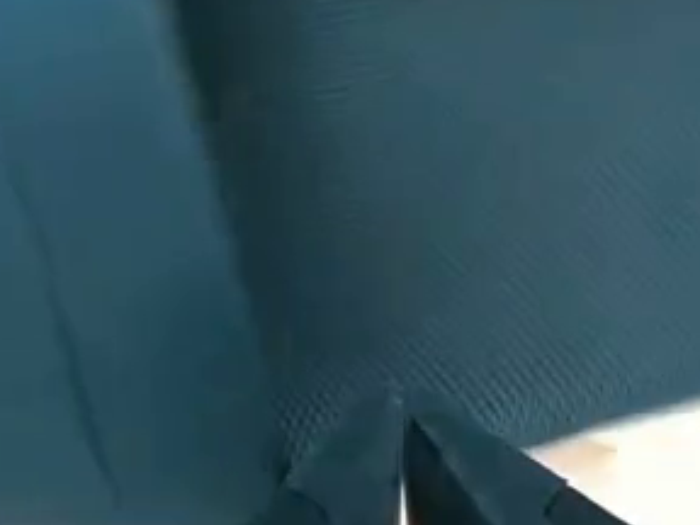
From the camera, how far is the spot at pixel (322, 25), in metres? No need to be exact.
Roughly 0.14 metres.
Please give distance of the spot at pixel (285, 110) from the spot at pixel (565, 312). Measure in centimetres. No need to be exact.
Around 6 centimetres, point to point.
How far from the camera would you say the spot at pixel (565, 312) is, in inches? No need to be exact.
6 inches, roughly.
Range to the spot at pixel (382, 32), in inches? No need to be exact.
Approximately 6 inches.
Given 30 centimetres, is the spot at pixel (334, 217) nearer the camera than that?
Yes
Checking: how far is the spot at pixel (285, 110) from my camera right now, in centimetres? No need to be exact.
14 centimetres.
